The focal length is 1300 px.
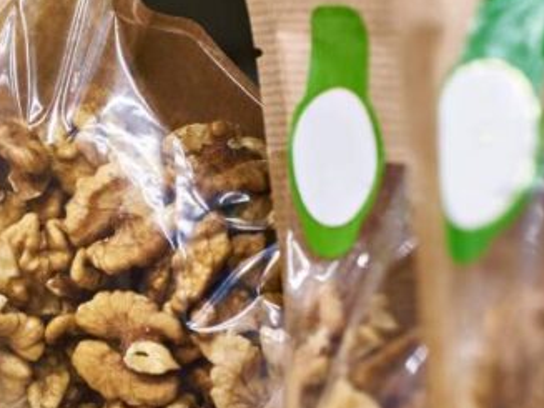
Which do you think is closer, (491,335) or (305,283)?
(491,335)

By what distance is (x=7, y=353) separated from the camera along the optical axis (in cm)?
60

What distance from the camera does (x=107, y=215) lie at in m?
0.58

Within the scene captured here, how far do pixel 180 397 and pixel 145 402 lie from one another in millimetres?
16

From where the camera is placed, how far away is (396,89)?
463 mm

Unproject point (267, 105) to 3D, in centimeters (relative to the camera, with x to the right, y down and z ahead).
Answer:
(0, -4, 53)

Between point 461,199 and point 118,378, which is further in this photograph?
point 118,378

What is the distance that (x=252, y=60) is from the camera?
2.70 ft

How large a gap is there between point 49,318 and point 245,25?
326 mm

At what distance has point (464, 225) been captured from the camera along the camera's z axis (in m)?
0.40

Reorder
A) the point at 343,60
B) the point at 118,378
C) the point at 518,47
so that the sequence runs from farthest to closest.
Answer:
the point at 118,378 > the point at 343,60 > the point at 518,47

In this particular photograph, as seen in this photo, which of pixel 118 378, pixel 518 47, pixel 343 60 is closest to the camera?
pixel 518 47

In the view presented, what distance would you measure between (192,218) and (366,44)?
15 centimetres

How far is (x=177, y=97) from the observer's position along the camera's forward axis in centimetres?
63

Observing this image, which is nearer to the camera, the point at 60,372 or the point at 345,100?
the point at 345,100

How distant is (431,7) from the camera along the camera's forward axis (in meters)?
0.41

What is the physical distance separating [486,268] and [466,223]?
0.01m

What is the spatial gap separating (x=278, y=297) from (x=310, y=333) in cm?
9

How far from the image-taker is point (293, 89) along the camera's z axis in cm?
50

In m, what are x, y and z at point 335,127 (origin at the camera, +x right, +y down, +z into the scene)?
(0.02, -0.03, 0.48)

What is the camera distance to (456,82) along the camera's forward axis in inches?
15.8

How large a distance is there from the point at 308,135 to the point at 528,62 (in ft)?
0.42

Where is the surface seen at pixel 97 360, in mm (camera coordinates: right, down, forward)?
(-78, 70, 576)
